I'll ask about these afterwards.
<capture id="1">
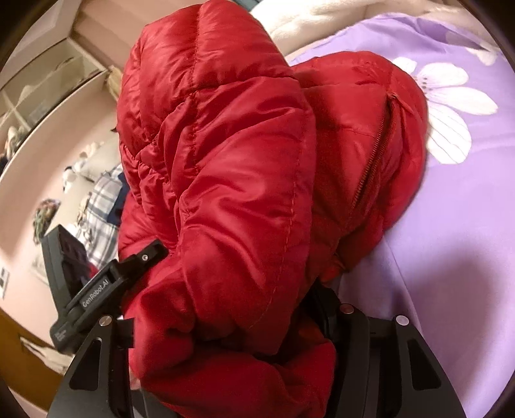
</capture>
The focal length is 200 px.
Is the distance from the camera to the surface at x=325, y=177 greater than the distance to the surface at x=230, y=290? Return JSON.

{"value": true}

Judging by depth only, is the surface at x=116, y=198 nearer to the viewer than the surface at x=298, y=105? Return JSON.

{"value": false}

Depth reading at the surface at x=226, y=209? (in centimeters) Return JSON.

{"value_cm": 6.3}

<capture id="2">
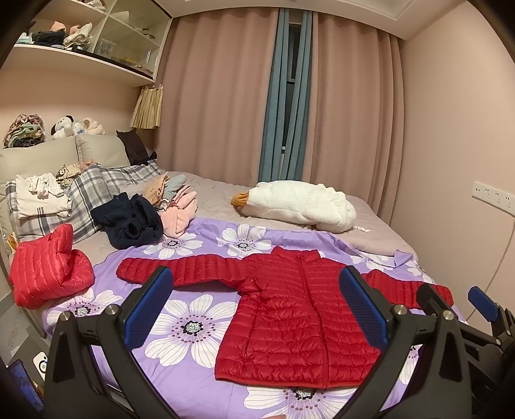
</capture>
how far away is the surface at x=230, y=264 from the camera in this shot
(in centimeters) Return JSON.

{"value_cm": 61.0}

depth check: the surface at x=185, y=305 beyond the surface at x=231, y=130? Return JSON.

{"value": false}

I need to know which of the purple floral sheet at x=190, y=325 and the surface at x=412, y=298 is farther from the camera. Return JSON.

{"value": "surface at x=412, y=298"}

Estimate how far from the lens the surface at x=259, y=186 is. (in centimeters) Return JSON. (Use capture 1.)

{"value_cm": 6.3}

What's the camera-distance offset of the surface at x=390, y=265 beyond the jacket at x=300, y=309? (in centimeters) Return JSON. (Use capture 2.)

{"value_cm": 23.0}

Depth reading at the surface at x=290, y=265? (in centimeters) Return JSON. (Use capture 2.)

{"value_cm": 69.7}

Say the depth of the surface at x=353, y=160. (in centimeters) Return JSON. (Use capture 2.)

{"value_cm": 144.7}

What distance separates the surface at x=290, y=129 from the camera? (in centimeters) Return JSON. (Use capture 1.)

{"value_cm": 6.7}

